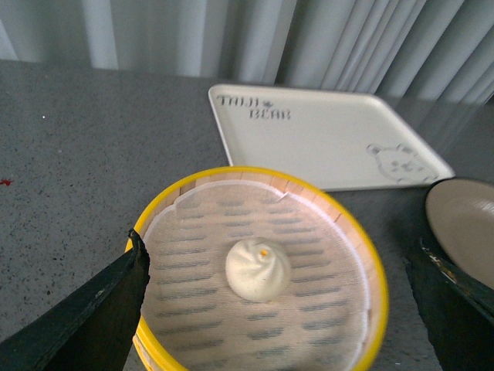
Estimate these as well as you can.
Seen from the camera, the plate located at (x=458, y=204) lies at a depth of 0.42 m.
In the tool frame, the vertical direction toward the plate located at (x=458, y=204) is down.
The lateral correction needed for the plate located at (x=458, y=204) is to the right.
